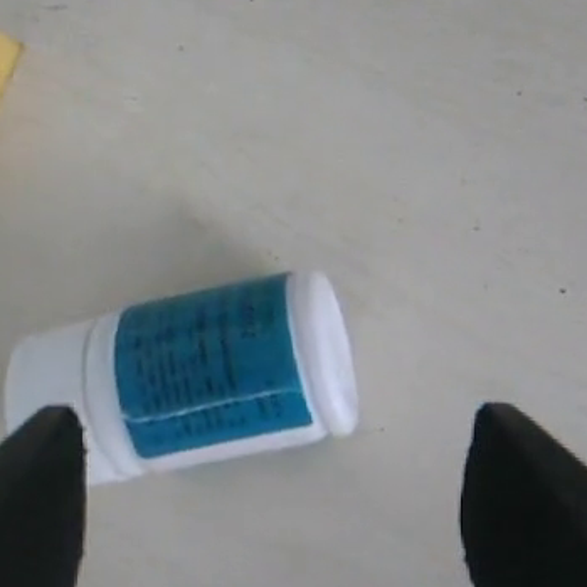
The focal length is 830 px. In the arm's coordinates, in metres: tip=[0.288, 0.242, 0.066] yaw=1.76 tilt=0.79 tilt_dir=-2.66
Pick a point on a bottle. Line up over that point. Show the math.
Bottle: pixel (239, 369)
Spot straight below the gripper: (354, 507)
Error right in the picture: about -0.017 m
Error up in the picture: about 0.024 m
Picture right, in the arm's axes = (cos(yaw), sin(yaw)) = (cos(1.76), sin(1.76)) = (-0.188, 0.982)
Picture up, in the arm's axes = (-sin(yaw), cos(yaw)) = (-0.982, -0.188)
Move = error right * picture right + error up * picture up = -0.017 * (-0.188, 0.982) + 0.024 * (-0.982, -0.188) = (-0.020, -0.021) m
Target = tip + move = (0.288, 0.242) + (-0.020, -0.021) = (0.268, 0.221) m
Distance to move = sqrt((-0.020)^2 + (-0.021)^2) = 0.029 m
Lined up to begin with (within 0.02 m)? 0.029 >= 0.02, so no
